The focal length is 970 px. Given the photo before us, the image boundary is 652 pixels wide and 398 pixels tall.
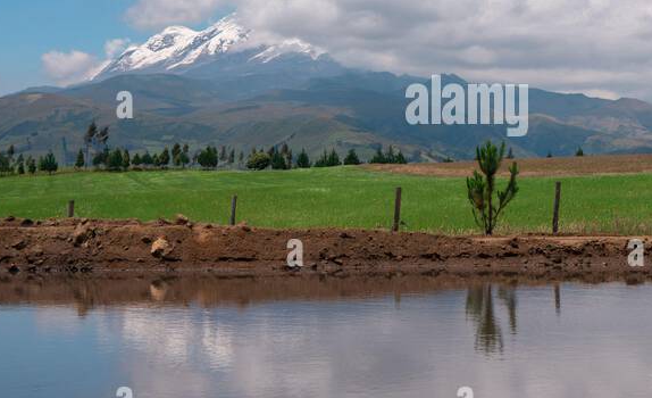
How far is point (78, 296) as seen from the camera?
22084 mm

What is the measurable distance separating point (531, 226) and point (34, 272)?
1761 cm

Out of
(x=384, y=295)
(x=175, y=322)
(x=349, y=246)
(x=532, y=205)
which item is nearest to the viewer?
(x=175, y=322)

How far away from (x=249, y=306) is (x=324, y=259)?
23.9ft

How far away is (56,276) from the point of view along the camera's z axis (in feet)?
86.6

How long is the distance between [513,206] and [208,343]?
31.9m

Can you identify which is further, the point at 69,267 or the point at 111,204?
the point at 111,204

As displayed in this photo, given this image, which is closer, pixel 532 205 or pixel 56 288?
pixel 56 288

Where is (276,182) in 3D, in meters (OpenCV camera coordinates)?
(-3.73, -1.31, 77.18)

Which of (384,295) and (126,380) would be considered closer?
(126,380)

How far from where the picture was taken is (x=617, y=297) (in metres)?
19.3

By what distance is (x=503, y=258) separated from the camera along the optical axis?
26.1 m

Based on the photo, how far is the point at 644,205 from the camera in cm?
4639

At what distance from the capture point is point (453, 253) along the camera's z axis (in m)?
26.7

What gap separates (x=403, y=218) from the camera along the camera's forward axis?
4118cm

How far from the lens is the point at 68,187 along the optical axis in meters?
82.6

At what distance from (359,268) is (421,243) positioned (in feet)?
8.93

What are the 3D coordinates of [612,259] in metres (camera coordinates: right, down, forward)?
(7.71, 1.66, 25.41)

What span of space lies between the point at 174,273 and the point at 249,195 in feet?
124

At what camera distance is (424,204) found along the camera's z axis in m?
52.8

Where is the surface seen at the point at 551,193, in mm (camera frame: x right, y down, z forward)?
(13179, -271, 55619)

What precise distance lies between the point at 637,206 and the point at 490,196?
1791cm

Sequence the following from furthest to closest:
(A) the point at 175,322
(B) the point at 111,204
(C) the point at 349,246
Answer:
(B) the point at 111,204 > (C) the point at 349,246 > (A) the point at 175,322
